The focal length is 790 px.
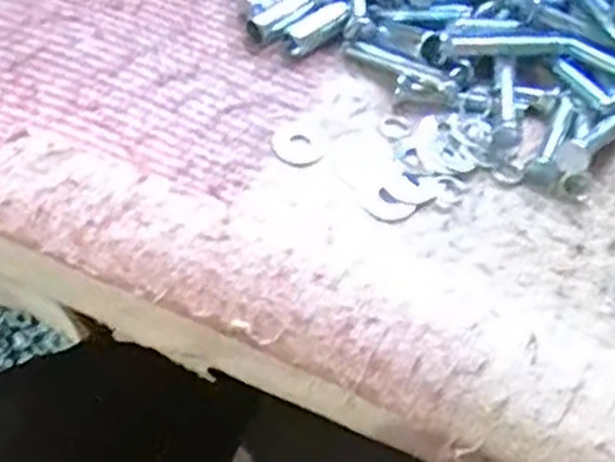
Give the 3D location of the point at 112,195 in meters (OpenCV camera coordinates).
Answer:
(-0.073, -0.013, 0.295)

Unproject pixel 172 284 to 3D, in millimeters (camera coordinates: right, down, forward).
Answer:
(-49, 19, 285)

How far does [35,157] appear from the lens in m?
0.302

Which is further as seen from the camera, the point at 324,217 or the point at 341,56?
the point at 341,56

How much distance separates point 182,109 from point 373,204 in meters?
0.090

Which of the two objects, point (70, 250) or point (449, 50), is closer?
point (70, 250)

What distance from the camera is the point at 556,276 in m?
0.301

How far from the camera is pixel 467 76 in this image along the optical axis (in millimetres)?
338

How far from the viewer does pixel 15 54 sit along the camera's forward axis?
33.7 cm

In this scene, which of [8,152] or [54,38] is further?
[54,38]

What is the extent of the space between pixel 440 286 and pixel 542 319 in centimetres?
3.8

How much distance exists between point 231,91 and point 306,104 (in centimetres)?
3.3

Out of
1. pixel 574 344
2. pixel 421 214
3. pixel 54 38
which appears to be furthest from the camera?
pixel 54 38

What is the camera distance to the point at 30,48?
33.9 cm

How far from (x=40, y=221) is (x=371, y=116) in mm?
143

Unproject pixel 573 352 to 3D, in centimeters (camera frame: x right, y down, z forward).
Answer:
(9.4, 4.3, 27.9)

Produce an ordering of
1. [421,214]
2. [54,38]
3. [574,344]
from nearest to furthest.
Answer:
[574,344] < [421,214] < [54,38]

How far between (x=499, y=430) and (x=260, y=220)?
11.3cm

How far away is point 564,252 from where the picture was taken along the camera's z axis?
1.009ft

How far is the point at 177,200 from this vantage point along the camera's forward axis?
297 mm

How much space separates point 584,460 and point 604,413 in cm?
1.8

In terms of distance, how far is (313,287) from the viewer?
28.2 centimetres

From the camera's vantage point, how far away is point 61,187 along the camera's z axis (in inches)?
11.71
